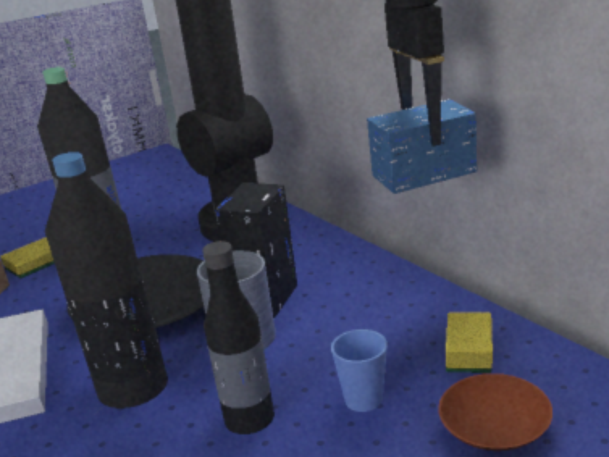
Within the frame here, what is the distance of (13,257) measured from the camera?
4.325 ft

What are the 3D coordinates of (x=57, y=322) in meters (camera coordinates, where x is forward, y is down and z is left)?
(1.171, 0.139, 0.357)

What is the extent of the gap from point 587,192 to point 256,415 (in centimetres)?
48.8

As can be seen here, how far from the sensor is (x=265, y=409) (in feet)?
2.943

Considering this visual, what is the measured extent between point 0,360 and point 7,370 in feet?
0.092

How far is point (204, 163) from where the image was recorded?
50.70 inches

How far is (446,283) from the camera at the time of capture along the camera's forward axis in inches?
45.18

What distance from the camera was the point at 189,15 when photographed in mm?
1195

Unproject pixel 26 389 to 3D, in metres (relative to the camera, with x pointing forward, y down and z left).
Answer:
(0.987, 0.201, 0.340)

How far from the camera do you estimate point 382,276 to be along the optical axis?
1.185m

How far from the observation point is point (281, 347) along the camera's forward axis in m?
1.047

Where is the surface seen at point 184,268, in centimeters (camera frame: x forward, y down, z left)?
(124.6, 6.5, 18.5)

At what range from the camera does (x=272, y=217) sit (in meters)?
1.082

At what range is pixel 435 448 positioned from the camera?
839 mm
